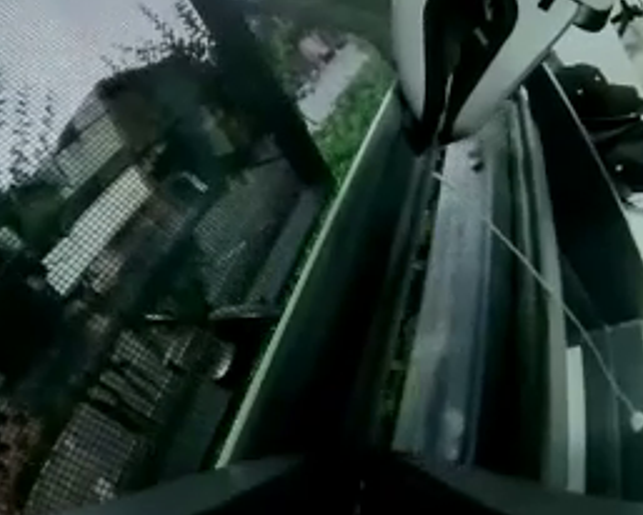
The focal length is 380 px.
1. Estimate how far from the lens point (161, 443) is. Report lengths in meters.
0.36 m.
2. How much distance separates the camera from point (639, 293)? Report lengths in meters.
0.64 m.
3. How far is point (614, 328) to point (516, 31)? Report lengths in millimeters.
853 mm.
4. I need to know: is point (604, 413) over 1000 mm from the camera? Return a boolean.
False
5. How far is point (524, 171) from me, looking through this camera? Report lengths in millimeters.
322 mm.
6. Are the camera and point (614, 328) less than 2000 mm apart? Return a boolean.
True
